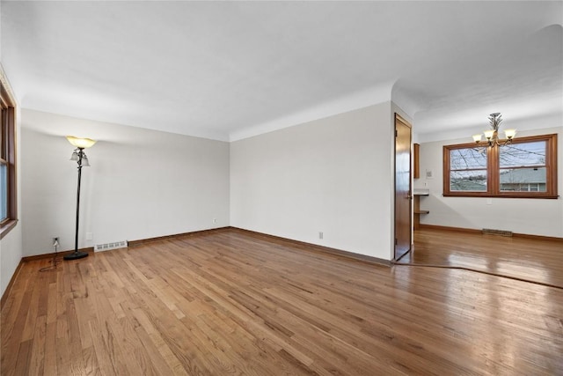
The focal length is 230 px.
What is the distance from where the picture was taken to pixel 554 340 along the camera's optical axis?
1.69 metres

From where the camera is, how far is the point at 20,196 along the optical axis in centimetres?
339

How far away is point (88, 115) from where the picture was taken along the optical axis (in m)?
4.09

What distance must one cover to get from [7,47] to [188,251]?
329cm

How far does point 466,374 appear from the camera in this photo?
1.38m

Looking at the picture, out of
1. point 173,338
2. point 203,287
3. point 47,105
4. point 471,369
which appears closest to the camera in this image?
point 471,369

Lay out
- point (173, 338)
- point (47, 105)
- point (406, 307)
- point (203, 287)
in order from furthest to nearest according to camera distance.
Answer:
point (47, 105) → point (203, 287) → point (406, 307) → point (173, 338)

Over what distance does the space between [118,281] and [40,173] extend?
246 centimetres

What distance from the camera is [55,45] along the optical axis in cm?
227

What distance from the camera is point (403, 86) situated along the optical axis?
325 centimetres

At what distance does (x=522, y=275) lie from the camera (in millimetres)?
2926

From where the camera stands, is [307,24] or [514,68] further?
[514,68]

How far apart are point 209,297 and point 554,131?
726 centimetres

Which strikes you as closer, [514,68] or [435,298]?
[435,298]

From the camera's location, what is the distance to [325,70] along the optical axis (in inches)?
111

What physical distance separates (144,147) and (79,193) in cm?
141

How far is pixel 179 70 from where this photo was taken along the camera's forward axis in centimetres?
279

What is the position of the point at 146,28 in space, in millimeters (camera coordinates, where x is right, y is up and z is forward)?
(-1203, 1418, 2035)

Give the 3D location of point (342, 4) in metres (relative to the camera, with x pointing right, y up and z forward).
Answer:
(0.48, 1.43, 1.79)

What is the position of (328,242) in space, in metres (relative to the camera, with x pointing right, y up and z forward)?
(0.83, -0.96, 4.02)

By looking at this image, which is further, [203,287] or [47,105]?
[47,105]

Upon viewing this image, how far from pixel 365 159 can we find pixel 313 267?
182cm

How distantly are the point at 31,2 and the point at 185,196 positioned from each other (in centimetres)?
395
